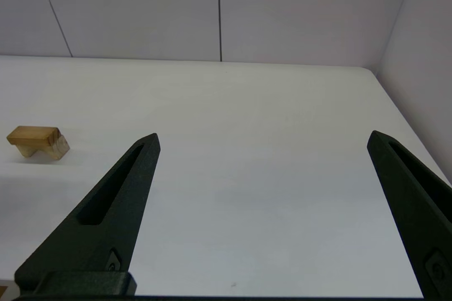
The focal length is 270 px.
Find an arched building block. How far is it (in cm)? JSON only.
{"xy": [38, 142], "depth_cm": 37.9}
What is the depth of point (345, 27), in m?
0.583
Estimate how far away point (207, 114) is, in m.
0.502
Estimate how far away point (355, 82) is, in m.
0.615
